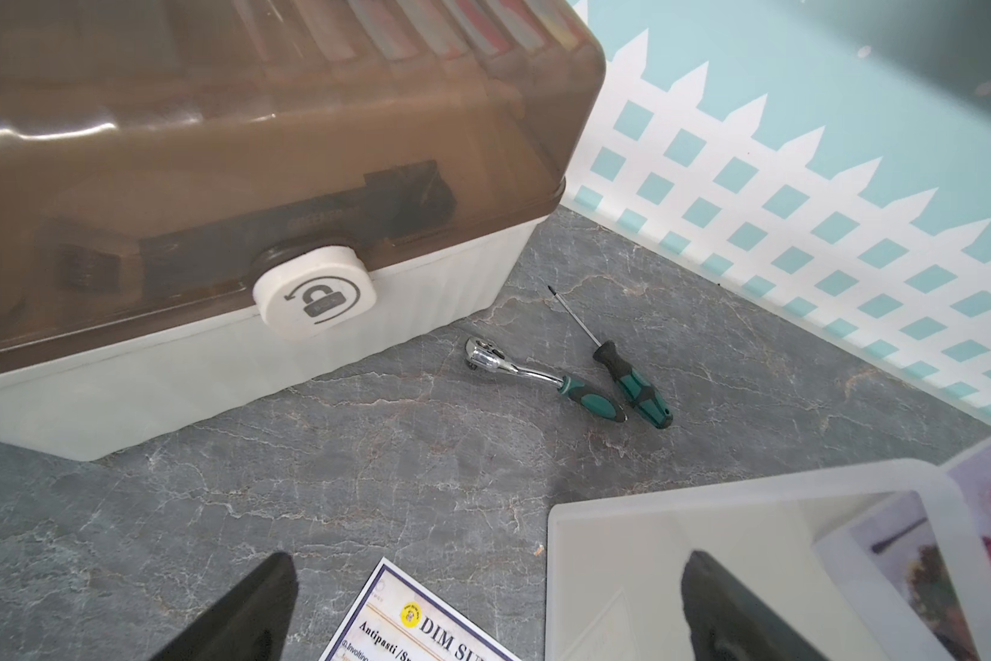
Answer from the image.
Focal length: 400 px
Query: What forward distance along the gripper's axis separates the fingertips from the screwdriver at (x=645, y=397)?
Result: 23.5 centimetres
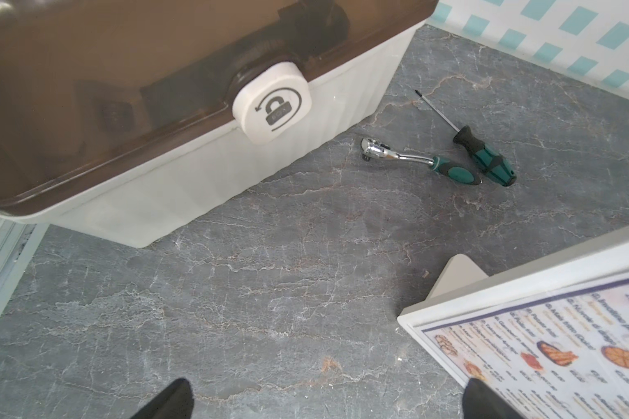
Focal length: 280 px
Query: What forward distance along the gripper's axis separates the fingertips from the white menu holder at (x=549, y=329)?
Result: 6.4 centimetres
